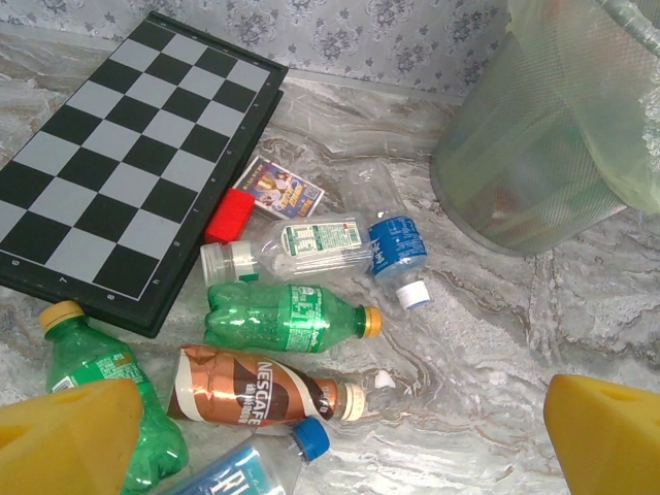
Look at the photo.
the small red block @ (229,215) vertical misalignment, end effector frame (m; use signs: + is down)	0.074
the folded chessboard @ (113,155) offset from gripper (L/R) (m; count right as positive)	-0.220
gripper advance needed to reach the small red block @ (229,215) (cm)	31.2
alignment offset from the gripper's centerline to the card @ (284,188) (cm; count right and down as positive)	-6.3, 6.3
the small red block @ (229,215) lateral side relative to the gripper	left
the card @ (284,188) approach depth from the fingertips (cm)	36.9
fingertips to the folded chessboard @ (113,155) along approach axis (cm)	32.0
